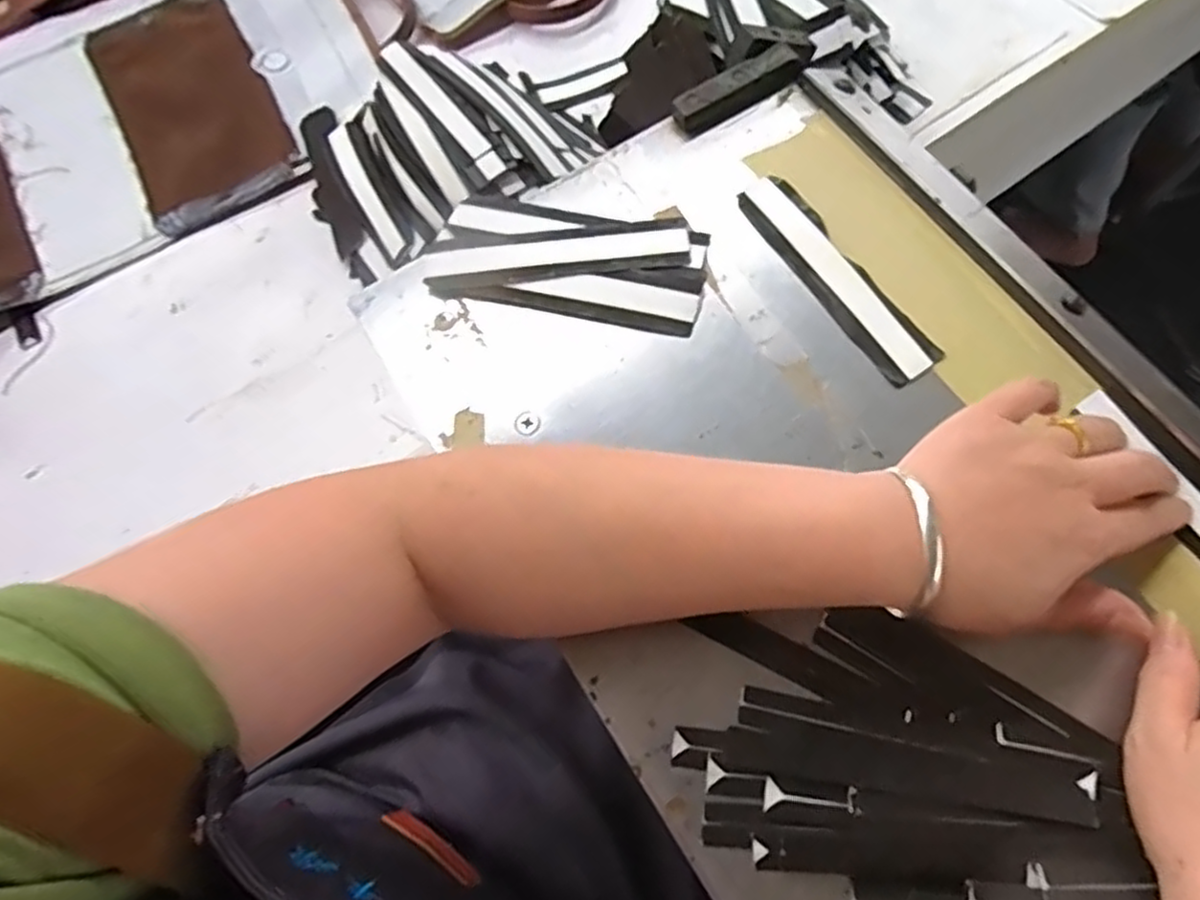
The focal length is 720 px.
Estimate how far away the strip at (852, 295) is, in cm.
37.8
